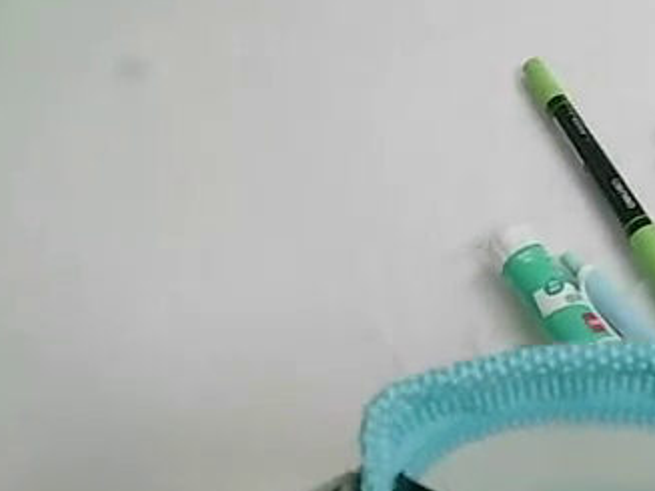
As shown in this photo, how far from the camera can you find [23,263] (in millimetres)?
336

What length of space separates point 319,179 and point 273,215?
0.066ft

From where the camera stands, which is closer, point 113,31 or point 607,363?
point 607,363

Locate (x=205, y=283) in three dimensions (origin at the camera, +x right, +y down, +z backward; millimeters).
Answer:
(-42, 13, -317)

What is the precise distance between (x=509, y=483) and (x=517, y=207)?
10.3cm

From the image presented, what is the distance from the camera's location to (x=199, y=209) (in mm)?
324

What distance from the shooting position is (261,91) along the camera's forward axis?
0.330 meters

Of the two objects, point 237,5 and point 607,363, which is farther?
point 237,5

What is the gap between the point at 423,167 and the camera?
0.307 m

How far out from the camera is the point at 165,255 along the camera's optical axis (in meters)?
0.323

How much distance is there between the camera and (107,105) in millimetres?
344

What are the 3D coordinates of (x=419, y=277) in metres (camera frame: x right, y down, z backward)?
(0.030, 0.010, -0.298)

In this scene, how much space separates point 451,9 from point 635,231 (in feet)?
0.337

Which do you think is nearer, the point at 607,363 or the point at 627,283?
the point at 607,363

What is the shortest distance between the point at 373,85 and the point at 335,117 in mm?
17

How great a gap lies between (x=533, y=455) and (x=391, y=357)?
7.6 cm

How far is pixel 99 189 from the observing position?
0.336 metres

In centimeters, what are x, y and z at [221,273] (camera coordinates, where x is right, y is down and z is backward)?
(-3.6, 1.0, -31.6)

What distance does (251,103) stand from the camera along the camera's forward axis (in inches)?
12.98

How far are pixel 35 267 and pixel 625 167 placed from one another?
207 mm

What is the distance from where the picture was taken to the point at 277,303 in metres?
0.308
